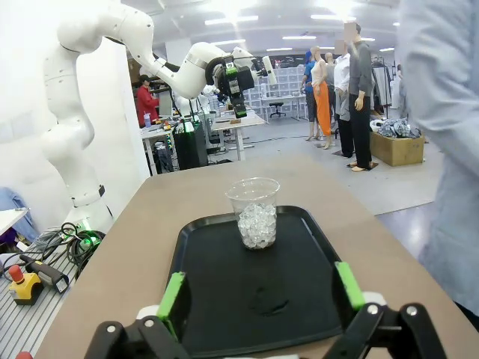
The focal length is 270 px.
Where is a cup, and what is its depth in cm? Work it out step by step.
Position in the image: (254, 213)
Edge pixels: (252, 178), (252, 248)
Span in the image = 248 - 178 = 70 px
Real span ≈ 11.6 cm
Distance from the camera = focal length * real span / span in the image = 270 * 11.6 / 70 = 44.7 cm
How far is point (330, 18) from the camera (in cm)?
453.9
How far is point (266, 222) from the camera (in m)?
0.43
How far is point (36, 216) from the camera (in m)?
1.98
